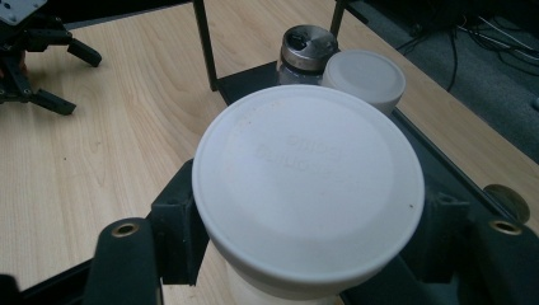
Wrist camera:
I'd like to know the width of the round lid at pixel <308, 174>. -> ~5.9 cm
